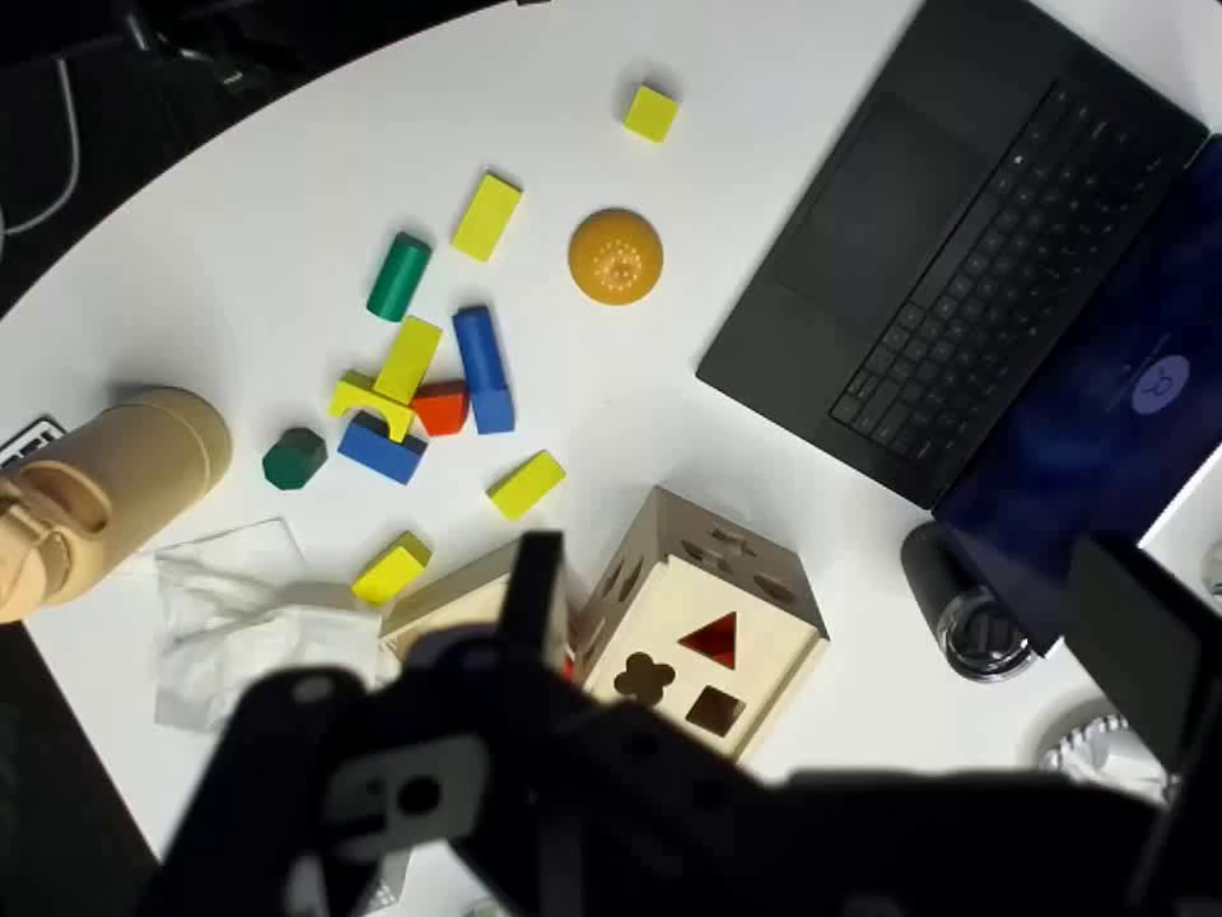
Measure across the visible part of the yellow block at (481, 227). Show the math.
Physical size ≈ 5.9 cm
Opposite edges: (468, 254), (504, 182)
Size in pixels = √((504 − 468)² + (254 − 182)²) = 80 px
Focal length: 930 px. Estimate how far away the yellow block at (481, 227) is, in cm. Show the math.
Depth = focal length × physical size / size in pixels = 930 × 5.9 / 80 = 68.6 cm
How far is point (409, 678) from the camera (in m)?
0.119
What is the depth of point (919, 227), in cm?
71.7
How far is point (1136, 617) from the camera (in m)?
0.138
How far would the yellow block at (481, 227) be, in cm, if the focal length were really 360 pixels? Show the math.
Depth = focal length × physical size / size in pixels = 360 × 5.9 / 80 = 26.6 cm
